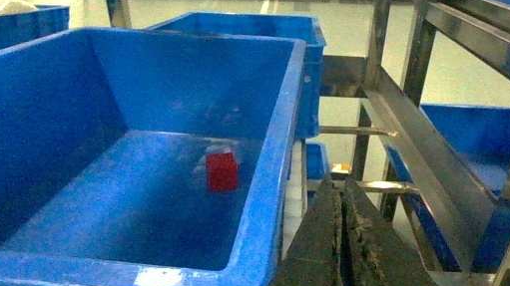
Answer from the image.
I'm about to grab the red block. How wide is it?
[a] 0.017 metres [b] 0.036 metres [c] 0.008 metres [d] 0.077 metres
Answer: b
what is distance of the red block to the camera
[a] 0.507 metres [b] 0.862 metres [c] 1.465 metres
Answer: a
